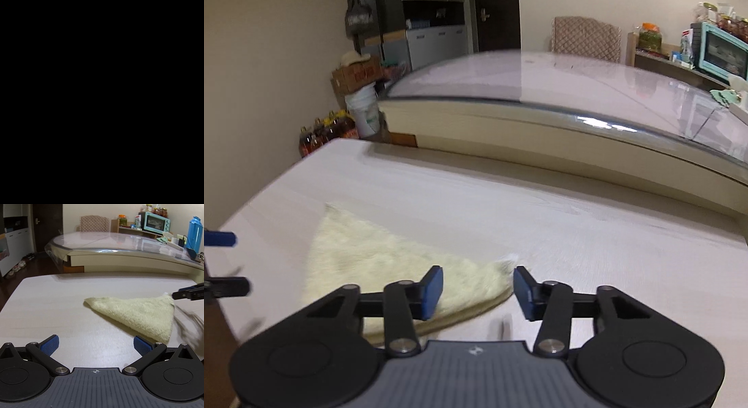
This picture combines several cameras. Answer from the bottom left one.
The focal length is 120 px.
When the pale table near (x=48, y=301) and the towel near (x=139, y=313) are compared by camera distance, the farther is the pale table.
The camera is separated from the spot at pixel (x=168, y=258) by 42.0 centimetres.
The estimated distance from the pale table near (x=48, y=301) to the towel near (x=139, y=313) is 22.1 centimetres.
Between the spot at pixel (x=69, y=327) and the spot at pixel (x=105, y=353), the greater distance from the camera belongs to the spot at pixel (x=69, y=327).
